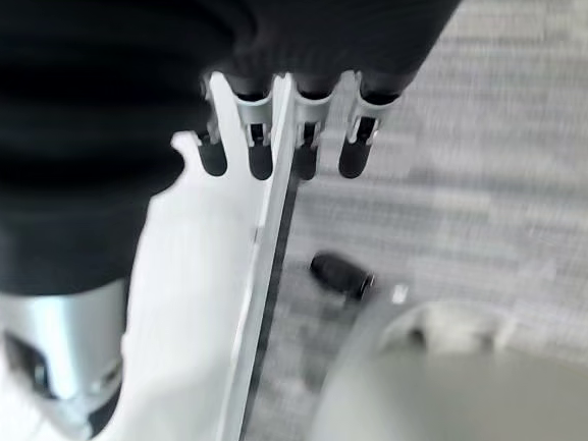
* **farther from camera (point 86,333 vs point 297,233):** Point 297,233.
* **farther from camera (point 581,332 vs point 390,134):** Point 390,134.
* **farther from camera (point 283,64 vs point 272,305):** Point 272,305.
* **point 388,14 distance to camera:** 6.9 cm.
